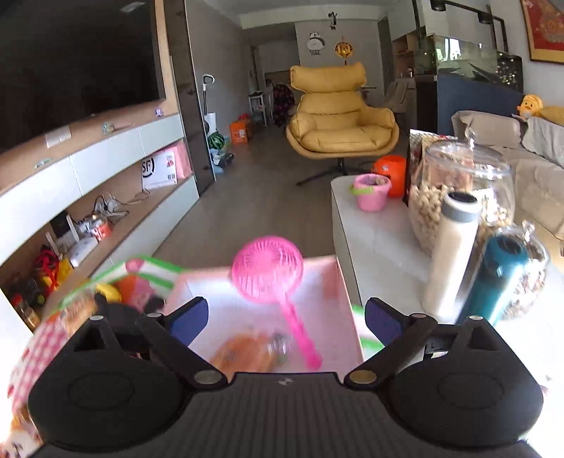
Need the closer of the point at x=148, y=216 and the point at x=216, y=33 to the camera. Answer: The point at x=148, y=216.
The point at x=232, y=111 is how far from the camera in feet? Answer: 13.1 feet.
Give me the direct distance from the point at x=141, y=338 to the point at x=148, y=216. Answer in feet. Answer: 5.2 feet.
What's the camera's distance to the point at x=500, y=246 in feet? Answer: 0.7 feet.
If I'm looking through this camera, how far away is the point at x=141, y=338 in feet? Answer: 0.2 feet.
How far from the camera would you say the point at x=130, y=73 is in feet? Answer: 4.1 feet.
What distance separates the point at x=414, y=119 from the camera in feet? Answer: 9.7 feet.
